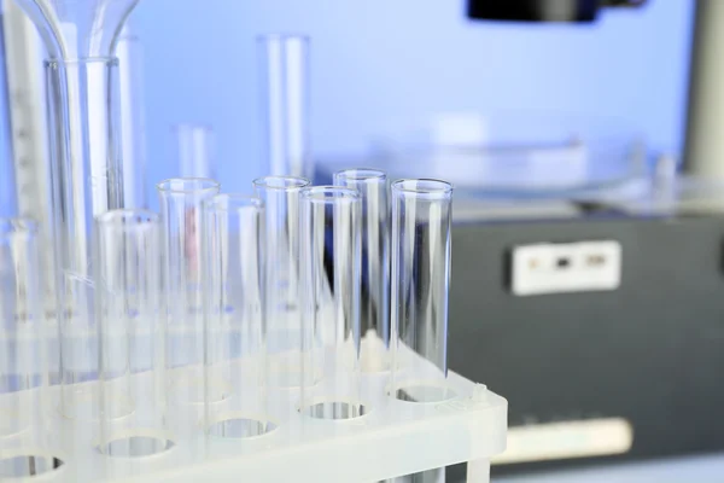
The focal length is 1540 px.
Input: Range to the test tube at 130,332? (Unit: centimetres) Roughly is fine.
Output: 39
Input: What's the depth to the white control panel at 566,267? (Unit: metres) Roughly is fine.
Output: 0.75
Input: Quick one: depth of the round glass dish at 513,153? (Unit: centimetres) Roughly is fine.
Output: 77
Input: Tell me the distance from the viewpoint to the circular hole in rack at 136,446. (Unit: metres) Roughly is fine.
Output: 0.38
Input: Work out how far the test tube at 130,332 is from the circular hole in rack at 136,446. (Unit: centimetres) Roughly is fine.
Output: 3
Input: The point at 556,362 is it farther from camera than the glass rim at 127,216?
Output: yes
